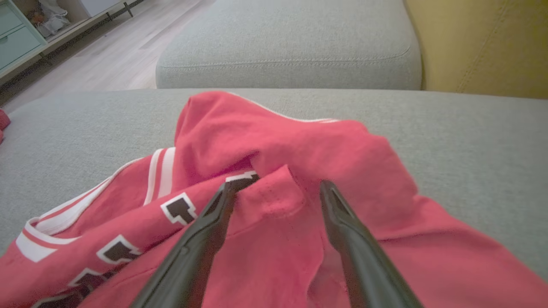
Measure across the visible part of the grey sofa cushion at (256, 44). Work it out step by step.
Real size: about 50.6 cm
Endpoints: (169, 44), (417, 44)
Size in pixels = 417 - 169 = 248 px
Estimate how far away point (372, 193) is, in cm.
10.6
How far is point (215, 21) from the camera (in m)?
0.473
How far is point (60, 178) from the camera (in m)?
0.202
